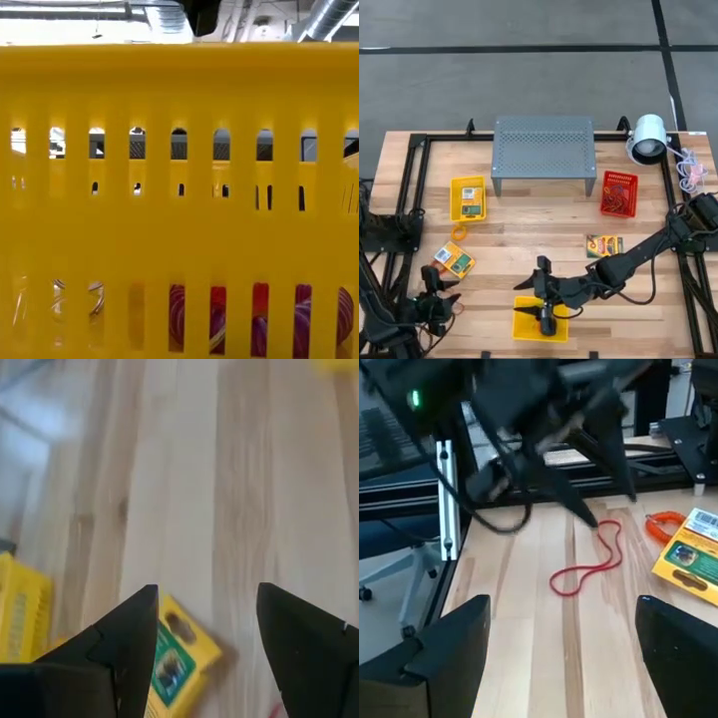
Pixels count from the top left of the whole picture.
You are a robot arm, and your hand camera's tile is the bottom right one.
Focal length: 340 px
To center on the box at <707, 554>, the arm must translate right.
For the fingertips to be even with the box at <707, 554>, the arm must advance 221 millimetres.
